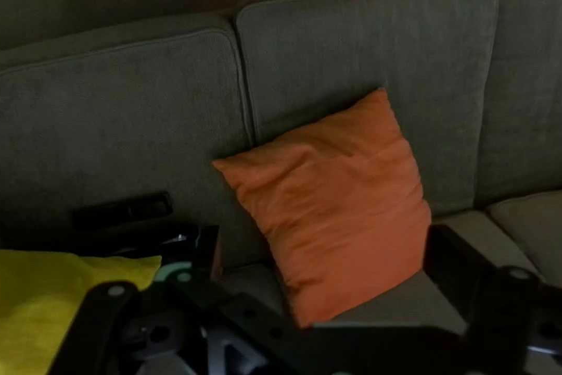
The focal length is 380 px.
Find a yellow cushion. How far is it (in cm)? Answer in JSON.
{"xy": [11, 312], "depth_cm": 55.3}
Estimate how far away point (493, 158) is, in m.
0.986
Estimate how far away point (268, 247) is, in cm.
94.0
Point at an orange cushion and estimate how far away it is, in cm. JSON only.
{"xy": [339, 208], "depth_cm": 78.5}
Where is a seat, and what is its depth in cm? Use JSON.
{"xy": [99, 115], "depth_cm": 71.2}
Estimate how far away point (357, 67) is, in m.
0.803
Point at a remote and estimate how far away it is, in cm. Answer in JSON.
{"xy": [147, 207], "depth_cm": 80.6}
